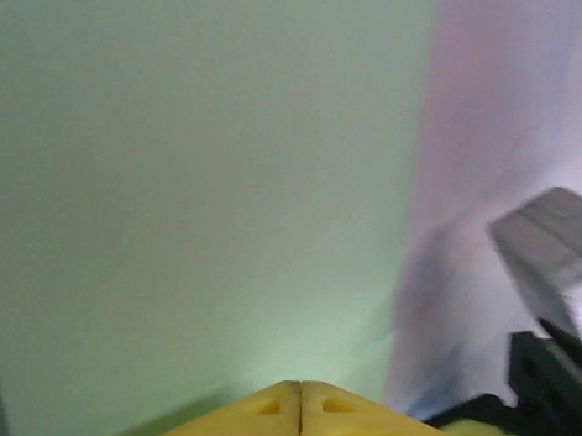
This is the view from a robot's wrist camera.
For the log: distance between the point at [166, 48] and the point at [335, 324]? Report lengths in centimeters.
7.9 centimeters.
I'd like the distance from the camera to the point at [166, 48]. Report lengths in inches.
2.9 inches.
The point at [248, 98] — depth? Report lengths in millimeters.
88 millimeters.
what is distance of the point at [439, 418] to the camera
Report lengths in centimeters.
15.9 centimeters.
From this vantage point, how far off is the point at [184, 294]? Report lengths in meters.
0.087 meters.
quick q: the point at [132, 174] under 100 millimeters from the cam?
Yes.
